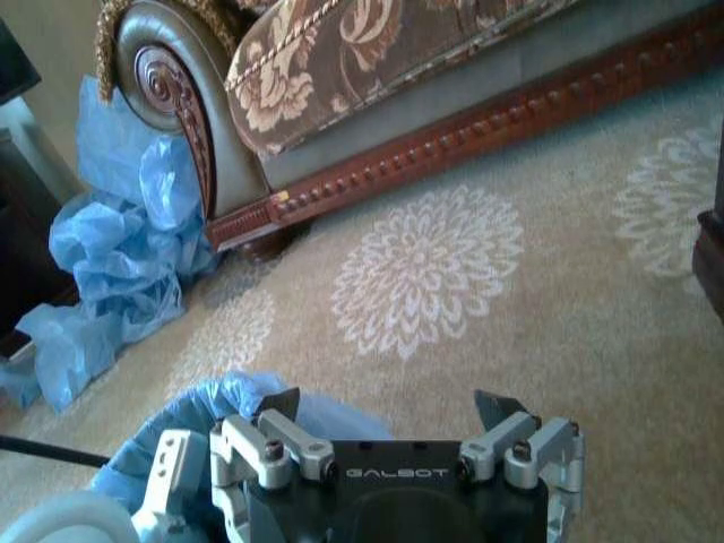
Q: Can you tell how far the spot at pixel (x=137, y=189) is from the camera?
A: 1.335 meters
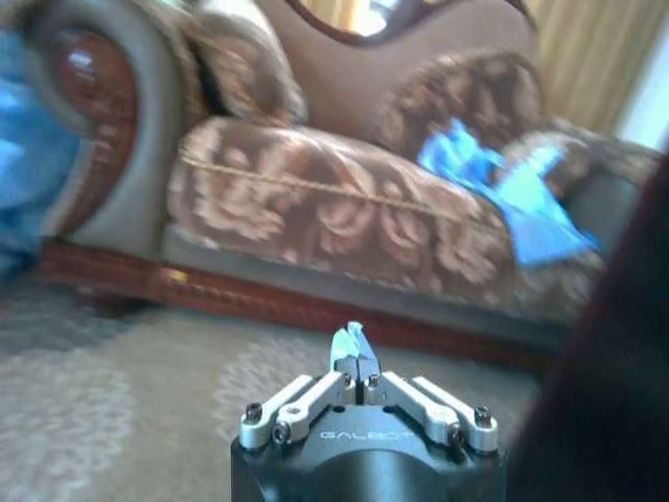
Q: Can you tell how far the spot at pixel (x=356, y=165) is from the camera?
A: 0.874 meters
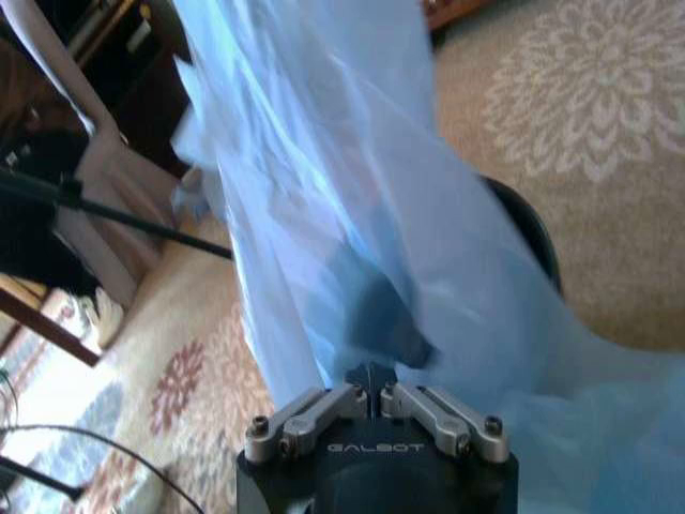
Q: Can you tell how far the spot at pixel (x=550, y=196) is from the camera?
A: 0.555 meters
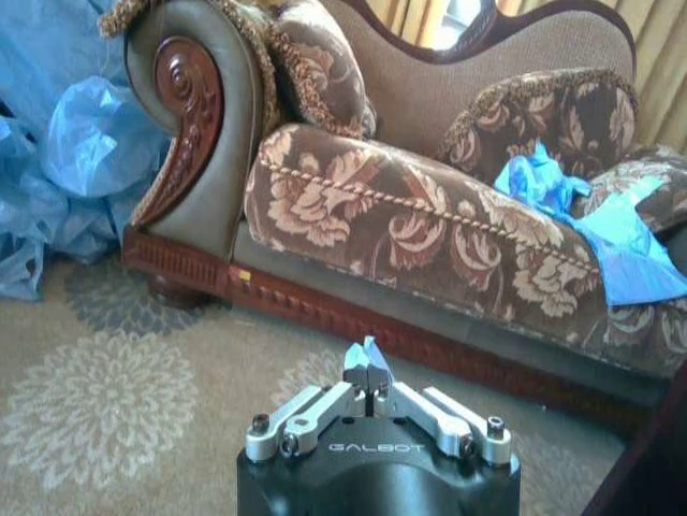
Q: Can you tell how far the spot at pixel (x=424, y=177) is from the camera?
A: 0.864 meters
